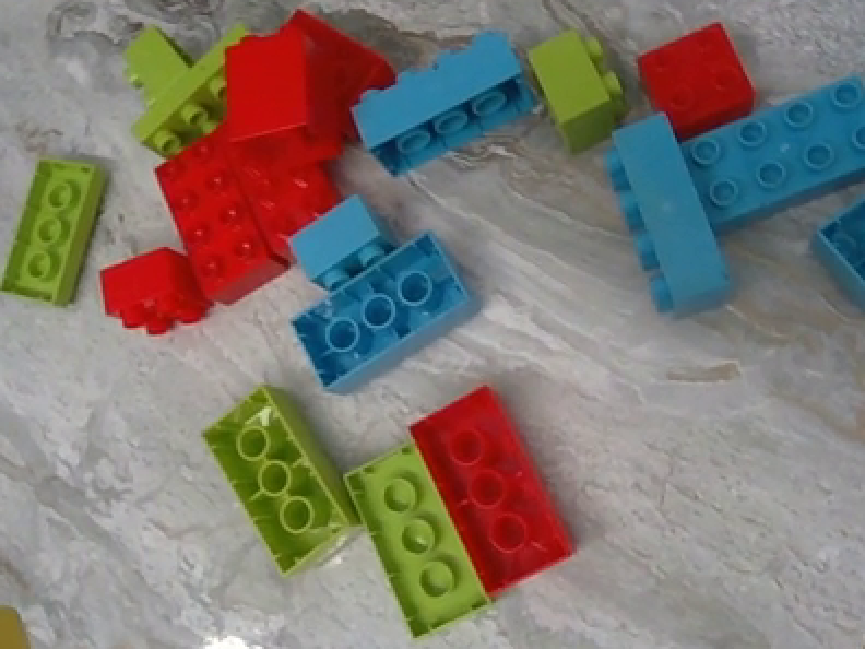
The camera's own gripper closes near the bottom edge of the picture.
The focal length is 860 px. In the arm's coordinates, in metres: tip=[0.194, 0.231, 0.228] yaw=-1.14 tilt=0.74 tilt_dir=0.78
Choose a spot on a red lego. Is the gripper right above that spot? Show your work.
Red lego: at (492, 488)
Spot straight below the gripper: (634, 563)
Error right in the picture ~ -0.044 m
Error up in the picture ~ 0.026 m
Picture right, in the arm's axes = (cos(yaw), sin(yaw)) = (cos(-1.14), sin(-1.14)) = (0.418, -0.909)
Picture up, in the arm's axes = (-sin(yaw), cos(yaw)) = (0.909, 0.418)
Move = error right * picture right + error up * picture up = -0.044 * (0.418, -0.909) + 0.026 * (0.909, 0.418) = (0.005, 0.051) m
Target = tip + move = (0.194, 0.231) + (0.005, 0.051) = (0.199, 0.282) m
Distance to move = sqrt(0.005**2 + 0.051**2) = 0.051 m
Lined up (within 0.02 m)? 0.051 >= 0.02, so no
